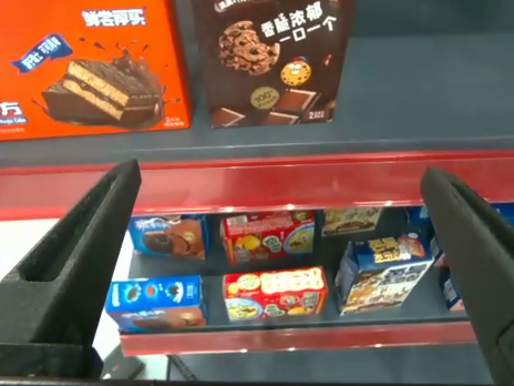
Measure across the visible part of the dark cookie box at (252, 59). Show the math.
Actual size ~ 7.0 cm
Edge pixels: (202, 59), (343, 59)
Apparent size = 343 - 202 = 141 px
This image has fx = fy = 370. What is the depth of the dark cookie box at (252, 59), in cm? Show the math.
Distance from the camera = focal length * actual size / apparent size = 370 * 7.0 / 141 = 18.4 cm
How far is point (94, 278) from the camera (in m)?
0.09
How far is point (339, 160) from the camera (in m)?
0.20
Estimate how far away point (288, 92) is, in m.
0.20
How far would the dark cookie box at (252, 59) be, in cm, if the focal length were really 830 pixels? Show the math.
Distance from the camera = focal length * actual size / apparent size = 830 * 7.0 / 141 = 41.2 cm
